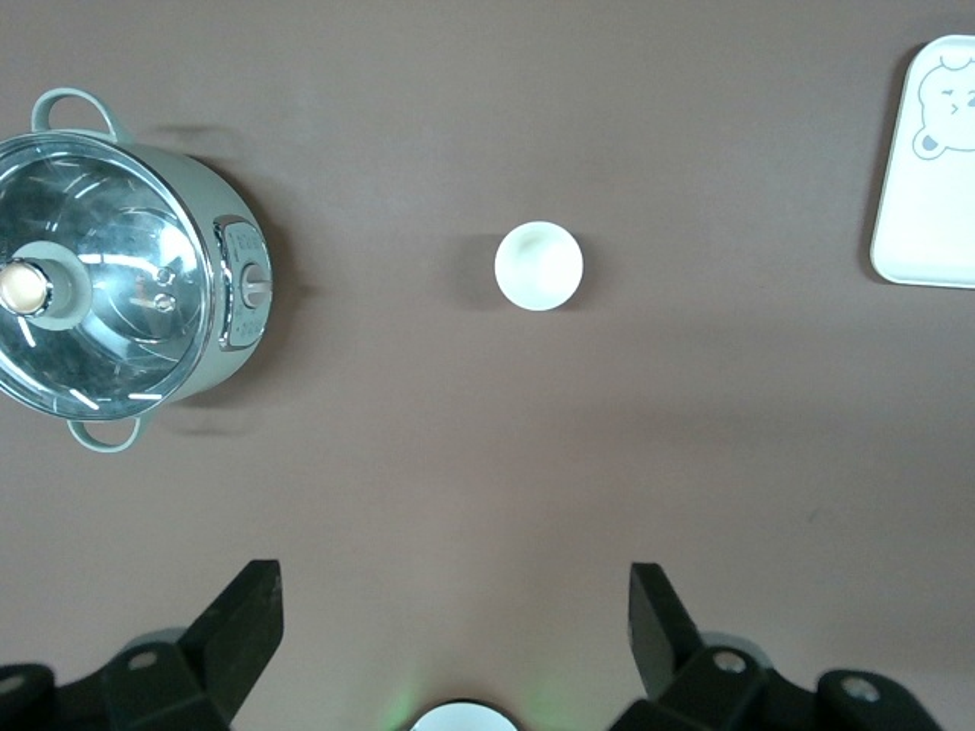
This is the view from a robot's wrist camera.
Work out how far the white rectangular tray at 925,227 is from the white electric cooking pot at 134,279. 76 centimeters
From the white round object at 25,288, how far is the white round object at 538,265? 40 centimeters
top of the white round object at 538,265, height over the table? 8 centimeters
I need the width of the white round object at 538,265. 8 centimeters
